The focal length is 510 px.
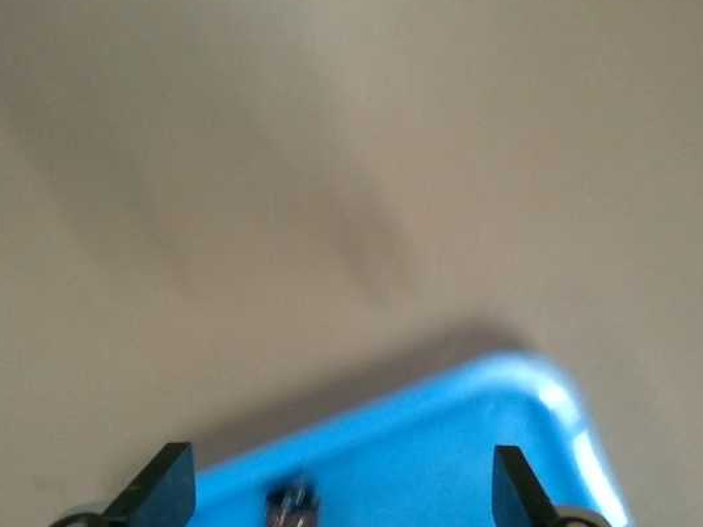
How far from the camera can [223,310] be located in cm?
27.3

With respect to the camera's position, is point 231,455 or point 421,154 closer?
point 421,154

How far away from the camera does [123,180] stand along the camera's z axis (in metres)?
0.271

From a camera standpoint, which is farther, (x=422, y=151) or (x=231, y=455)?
(x=231, y=455)

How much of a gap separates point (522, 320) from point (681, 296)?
0.081 meters

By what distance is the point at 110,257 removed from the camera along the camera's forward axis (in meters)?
0.276

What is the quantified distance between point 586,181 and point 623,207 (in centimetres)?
2.3

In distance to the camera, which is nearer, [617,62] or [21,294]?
[617,62]

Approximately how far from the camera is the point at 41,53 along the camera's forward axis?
0.268 m

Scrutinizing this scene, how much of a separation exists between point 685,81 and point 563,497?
0.719ft

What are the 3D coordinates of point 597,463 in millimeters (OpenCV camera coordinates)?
(119, 97, 237)

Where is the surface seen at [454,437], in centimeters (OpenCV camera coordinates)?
(5.4, 9.2, 26.2)

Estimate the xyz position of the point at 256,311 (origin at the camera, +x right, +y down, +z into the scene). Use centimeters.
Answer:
(-5.0, 2.6, 27.1)

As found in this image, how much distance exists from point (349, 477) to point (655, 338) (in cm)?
17.7

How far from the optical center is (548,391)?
0.231 m

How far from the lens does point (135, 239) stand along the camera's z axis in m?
0.273

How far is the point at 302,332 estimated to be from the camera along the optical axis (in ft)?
0.886

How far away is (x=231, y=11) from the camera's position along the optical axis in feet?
0.841

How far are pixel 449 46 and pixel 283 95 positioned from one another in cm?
8.5

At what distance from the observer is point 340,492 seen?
0.894 feet
